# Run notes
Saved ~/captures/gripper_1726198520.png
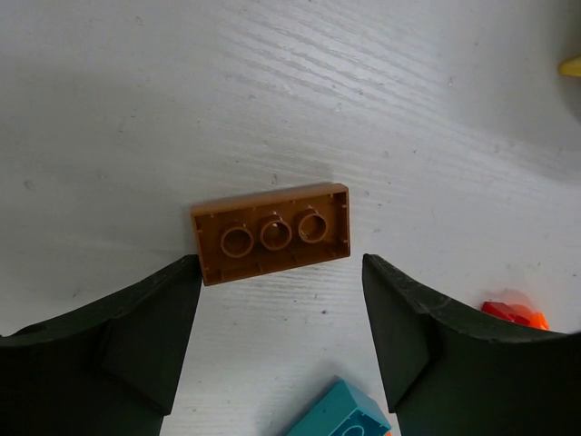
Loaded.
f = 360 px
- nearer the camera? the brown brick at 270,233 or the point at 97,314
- The point at 97,314
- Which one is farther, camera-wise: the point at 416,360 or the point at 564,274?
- The point at 564,274
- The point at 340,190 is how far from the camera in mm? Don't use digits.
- One hundred forty-seven millimetres
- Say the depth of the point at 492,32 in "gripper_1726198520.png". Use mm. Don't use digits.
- One hundred fifty-four millimetres
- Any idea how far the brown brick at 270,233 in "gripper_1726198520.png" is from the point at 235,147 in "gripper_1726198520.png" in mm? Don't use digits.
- Thirty-eight millimetres
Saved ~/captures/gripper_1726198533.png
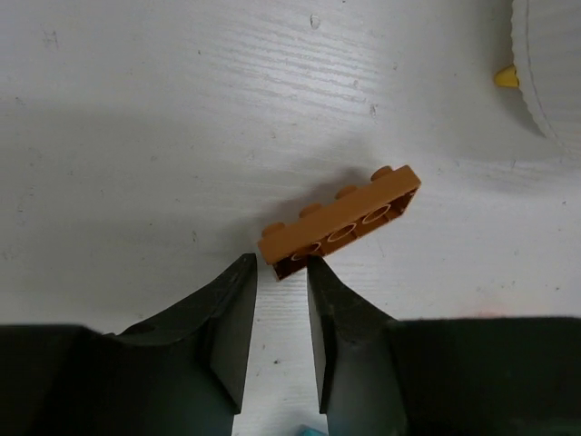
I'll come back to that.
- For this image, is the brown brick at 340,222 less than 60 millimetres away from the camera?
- Nope
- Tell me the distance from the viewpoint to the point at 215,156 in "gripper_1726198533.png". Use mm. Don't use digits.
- One hundred thirty-six millimetres
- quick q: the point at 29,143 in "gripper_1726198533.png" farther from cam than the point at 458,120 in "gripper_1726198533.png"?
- Nope
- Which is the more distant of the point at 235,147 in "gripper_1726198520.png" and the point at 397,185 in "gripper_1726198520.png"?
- The point at 397,185 in "gripper_1726198520.png"
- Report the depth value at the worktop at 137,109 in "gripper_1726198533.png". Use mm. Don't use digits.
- One hundred twenty-five millimetres
